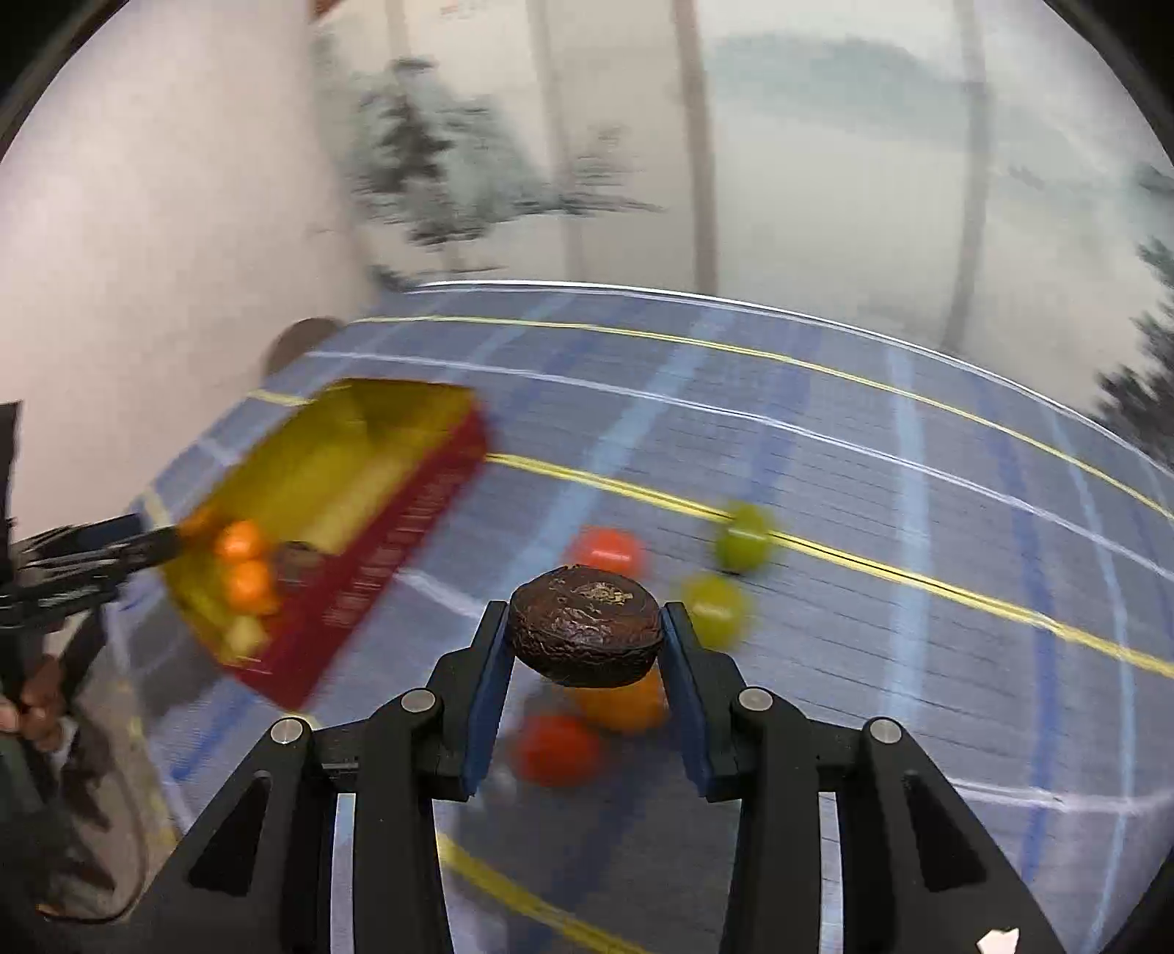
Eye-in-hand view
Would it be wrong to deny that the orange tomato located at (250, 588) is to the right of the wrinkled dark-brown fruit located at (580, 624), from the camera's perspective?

No

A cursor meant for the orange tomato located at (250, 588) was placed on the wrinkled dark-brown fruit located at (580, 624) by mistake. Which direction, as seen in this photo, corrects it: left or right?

Left

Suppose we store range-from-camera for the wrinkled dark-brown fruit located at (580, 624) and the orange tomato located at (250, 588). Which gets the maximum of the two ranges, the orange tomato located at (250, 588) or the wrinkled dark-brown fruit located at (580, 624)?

The orange tomato

